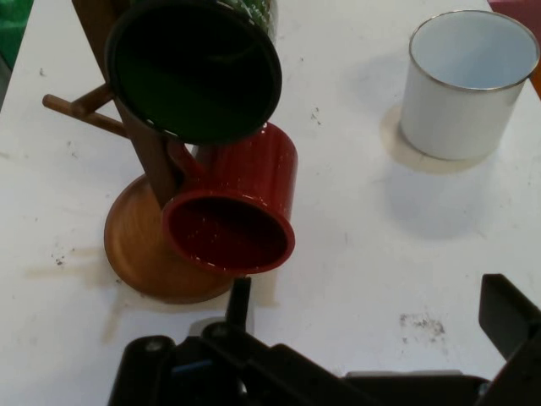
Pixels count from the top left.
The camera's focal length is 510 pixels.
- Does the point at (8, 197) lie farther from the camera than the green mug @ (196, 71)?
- Yes
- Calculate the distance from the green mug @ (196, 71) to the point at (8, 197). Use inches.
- 11.8 inches
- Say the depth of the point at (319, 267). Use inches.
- 17.7 inches
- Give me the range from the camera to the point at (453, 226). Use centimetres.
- 46.4 centimetres
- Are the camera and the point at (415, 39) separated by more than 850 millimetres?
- No
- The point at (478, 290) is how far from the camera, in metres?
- 0.427 metres
